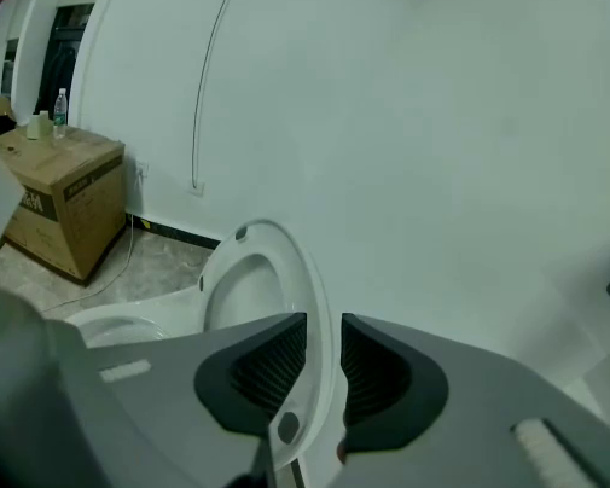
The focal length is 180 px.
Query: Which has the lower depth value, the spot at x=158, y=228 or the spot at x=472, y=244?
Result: the spot at x=472, y=244
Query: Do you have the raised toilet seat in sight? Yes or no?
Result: yes
